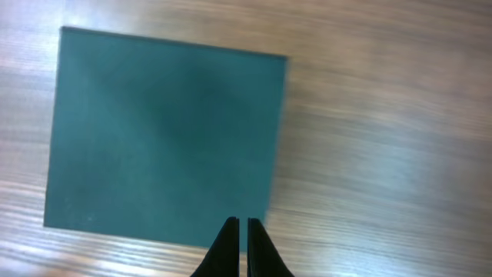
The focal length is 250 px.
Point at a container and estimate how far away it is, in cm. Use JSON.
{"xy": [161, 131], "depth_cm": 22.0}
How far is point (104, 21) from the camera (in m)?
0.295
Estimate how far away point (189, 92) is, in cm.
21.9
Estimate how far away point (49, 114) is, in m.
0.300
